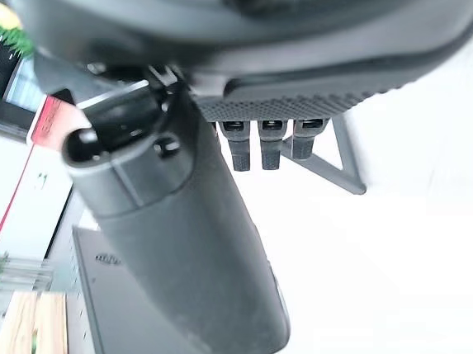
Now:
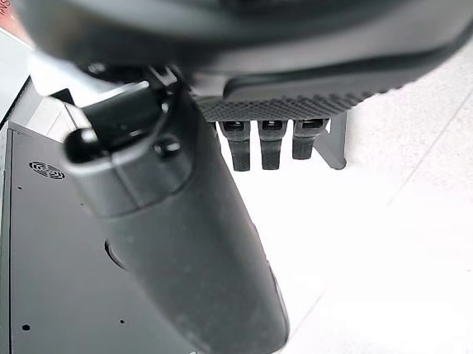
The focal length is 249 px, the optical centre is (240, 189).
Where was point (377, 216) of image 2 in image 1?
[409, 229]
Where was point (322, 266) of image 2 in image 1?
[374, 290]
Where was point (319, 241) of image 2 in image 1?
[362, 265]
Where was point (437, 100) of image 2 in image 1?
[426, 113]
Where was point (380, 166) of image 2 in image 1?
[396, 182]
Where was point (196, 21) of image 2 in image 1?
on the gripper
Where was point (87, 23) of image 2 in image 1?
on the gripper
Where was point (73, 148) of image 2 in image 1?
on the gripper
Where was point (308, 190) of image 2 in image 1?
[337, 220]
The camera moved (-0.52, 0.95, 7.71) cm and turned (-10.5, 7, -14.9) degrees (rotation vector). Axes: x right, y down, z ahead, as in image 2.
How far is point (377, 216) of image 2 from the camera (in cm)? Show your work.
Match in image 1: (409, 229)
Lens distortion: small
Without the rotation = (409, 229) rotated by (10.5, -7, 14.9) degrees = (356, 217)
Parallax in x = 356 - 377 = -21 px
Pixels from centre = 356 - 240 = 116 px
Depth = (focal length * move right - pixels from centre * move ahead) / parallax = (249 * (-0.52) - 116 * 7.71) / (-21) = (-129.48 - 894.36) / (-21) = -1023.84 / (-21) = 48.8 cm
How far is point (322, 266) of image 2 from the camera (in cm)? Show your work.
Match in image 1: (374, 290)
Lens distortion: small
Without the rotation = (374, 290) rotated by (10.5, -7, 14.9) degrees = (309, 260)
Parallax in x = 309 - 322 = -13 px
Pixels from centre = 309 - 240 = 69 px
Depth = (focal length * move right - pixels from centre * move ahead) / parallax = (249 * (-0.52) - 69 * 7.71) / (-13) = (-129.48 - 531.99) / (-13) = -661.47 / (-13) = 50.9 cm
